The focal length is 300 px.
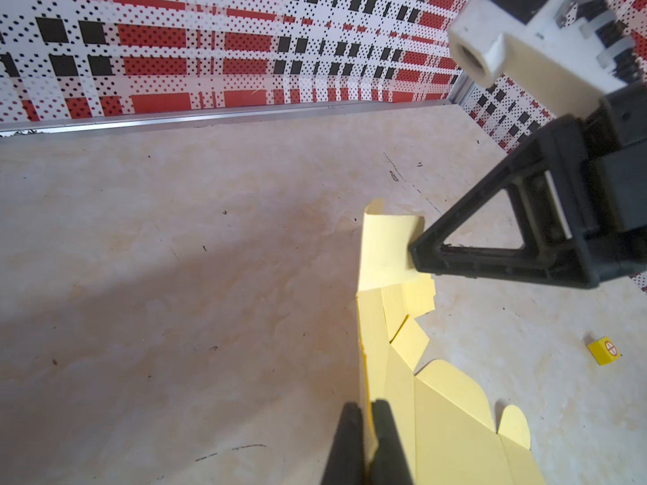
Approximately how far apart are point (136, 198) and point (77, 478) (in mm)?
216

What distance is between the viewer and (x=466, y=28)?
14.2 centimetres

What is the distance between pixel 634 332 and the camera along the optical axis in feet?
1.441

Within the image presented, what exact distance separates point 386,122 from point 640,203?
0.517 m

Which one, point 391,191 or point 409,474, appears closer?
point 409,474

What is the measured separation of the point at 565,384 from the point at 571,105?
0.364 meters

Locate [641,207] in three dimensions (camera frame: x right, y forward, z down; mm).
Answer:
(111, 91, -11)

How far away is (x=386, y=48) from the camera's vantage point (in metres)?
0.568

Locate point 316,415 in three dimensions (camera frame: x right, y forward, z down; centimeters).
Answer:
(-0.4, 25.9, 13.7)

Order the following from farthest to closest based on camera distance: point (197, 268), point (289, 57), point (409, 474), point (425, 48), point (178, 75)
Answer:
point (425, 48) > point (289, 57) > point (178, 75) > point (197, 268) > point (409, 474)

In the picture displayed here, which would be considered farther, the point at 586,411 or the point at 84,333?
the point at 586,411

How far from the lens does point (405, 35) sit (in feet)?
1.858

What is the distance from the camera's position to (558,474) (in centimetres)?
27.9

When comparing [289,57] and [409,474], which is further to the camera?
[289,57]

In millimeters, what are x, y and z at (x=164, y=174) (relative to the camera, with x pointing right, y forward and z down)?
(-168, 358, -68)

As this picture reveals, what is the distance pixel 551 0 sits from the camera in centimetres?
12.4

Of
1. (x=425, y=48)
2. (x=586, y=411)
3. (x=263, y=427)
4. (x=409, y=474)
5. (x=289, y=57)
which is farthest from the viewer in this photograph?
(x=425, y=48)

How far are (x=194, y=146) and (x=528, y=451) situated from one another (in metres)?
0.489

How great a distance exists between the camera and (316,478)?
23.5cm

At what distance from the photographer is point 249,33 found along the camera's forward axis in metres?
0.432

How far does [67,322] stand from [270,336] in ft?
0.484

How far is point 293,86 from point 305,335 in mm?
407

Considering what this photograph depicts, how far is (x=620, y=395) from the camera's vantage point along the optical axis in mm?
357
